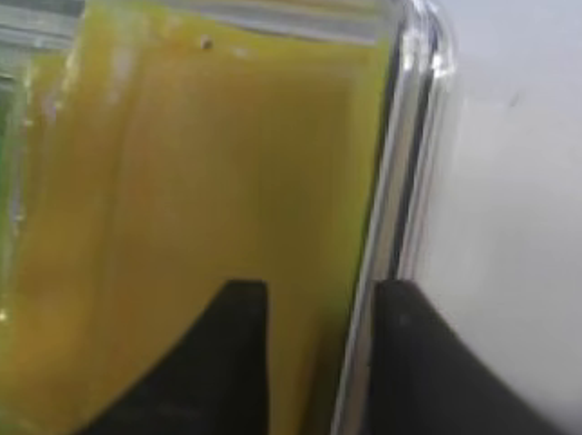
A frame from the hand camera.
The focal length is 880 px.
[request] How far from the tips of my gripper is the cheese at pixel 190,174 in inches? A rough figure will do.
[reply] About 2in from the cheese at pixel 190,174.
